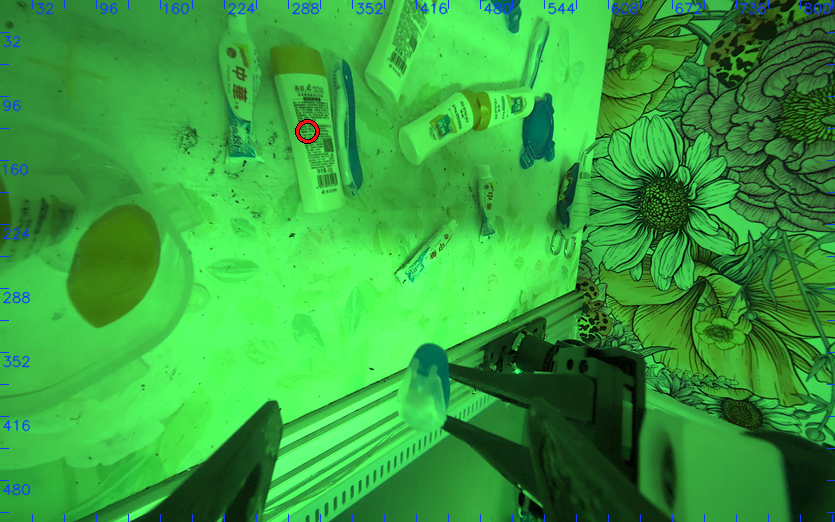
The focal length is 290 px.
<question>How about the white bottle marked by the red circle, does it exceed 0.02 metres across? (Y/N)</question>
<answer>Y.</answer>
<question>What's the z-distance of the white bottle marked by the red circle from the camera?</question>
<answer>0.230 metres.</answer>
